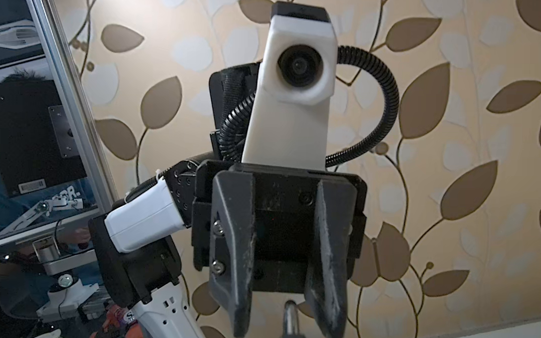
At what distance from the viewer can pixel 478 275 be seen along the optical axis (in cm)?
73.3

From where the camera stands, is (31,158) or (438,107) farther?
(31,158)

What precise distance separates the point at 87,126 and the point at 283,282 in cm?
67.9

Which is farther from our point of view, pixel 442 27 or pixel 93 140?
pixel 93 140

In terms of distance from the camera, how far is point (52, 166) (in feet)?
2.75

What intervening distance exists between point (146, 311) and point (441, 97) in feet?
2.13

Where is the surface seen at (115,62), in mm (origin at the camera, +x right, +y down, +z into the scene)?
(-310, -198, 726)

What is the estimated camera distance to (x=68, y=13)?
718mm

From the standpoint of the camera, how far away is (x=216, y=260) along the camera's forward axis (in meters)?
0.18

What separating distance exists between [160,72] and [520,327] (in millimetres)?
906

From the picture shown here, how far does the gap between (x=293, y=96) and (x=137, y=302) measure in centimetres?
40.5

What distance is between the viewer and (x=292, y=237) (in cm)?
19.9

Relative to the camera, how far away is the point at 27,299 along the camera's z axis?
4.766 ft

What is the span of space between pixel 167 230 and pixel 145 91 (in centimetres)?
42.5

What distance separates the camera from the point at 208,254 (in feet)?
0.67

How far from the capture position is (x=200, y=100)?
723mm

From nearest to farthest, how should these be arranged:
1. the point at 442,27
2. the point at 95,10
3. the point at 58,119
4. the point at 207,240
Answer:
the point at 207,240, the point at 442,27, the point at 95,10, the point at 58,119

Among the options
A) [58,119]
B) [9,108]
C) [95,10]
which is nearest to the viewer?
[95,10]

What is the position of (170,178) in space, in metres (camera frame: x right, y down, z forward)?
(-0.099, 0.010, 0.349)

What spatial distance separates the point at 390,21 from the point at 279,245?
0.61 metres

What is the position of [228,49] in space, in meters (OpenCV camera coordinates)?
(-0.080, -0.221, 0.702)

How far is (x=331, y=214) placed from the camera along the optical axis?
16.6 centimetres
